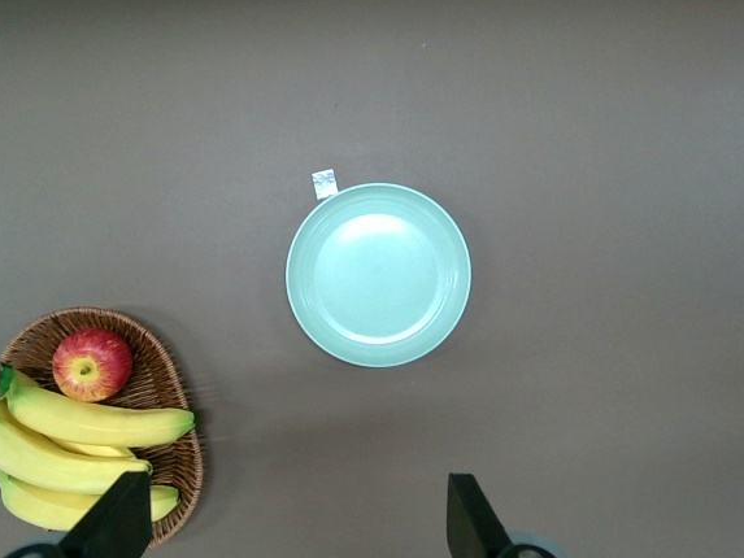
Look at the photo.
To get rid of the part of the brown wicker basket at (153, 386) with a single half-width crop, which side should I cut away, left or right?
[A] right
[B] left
[B] left

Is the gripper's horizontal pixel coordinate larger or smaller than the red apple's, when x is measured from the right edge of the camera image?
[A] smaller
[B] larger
[A] smaller

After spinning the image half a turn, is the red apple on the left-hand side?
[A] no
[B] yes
[A] no

